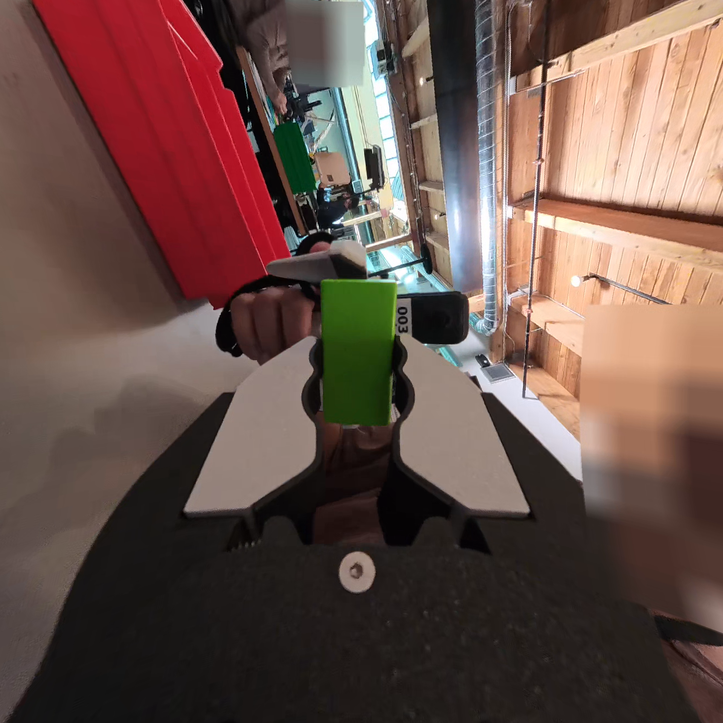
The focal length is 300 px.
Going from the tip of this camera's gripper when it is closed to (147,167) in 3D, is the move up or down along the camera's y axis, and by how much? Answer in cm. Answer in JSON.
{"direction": "up", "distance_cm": 17.9}

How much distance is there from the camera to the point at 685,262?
204.2 cm

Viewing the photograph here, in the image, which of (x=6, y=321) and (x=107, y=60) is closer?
(x=6, y=321)

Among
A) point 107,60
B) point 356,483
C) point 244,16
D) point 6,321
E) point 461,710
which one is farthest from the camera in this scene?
point 244,16

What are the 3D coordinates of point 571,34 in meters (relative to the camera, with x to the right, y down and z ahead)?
(1.919, -2.995, 2.778)

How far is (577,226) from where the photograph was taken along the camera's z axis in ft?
9.458

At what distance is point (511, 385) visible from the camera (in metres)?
4.796

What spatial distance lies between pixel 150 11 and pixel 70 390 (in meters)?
0.309

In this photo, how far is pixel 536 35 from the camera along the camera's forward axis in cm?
300.7

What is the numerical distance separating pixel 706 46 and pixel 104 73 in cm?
341.6

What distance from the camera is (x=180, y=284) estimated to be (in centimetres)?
34.3

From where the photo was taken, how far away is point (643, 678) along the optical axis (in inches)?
1.65

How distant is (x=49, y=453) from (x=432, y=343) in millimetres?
266

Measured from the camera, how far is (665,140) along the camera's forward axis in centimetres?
229.7

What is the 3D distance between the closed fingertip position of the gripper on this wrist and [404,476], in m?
0.083

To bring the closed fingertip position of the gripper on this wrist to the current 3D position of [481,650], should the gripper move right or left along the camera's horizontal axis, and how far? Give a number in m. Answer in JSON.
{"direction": "right", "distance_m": 0.018}

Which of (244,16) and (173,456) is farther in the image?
(244,16)

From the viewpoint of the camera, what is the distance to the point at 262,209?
0.492 metres

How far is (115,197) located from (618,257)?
3.939 meters

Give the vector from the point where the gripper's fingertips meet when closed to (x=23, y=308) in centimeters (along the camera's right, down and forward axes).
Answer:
(-19.8, -2.2, 3.6)

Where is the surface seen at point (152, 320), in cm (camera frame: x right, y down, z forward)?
(-19.7, -3.9, 28.7)

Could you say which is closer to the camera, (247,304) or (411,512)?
(411,512)

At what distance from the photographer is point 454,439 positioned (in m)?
0.078

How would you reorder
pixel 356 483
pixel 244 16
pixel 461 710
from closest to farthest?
1. pixel 461 710
2. pixel 356 483
3. pixel 244 16

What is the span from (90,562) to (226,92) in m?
0.578

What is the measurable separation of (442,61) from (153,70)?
4341 millimetres

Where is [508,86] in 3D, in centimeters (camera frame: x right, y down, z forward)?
(154.6, -289.2, 318.9)
